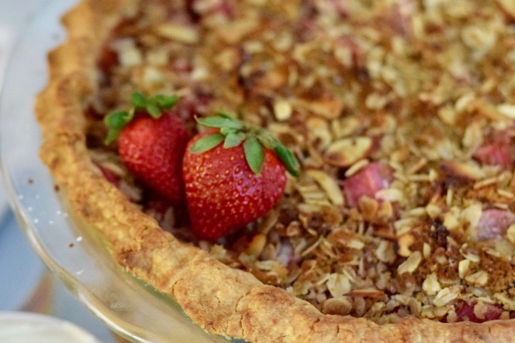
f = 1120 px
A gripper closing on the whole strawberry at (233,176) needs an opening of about 3 cm.
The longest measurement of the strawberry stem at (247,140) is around 3 cm.
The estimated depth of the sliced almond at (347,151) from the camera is 35 cm.
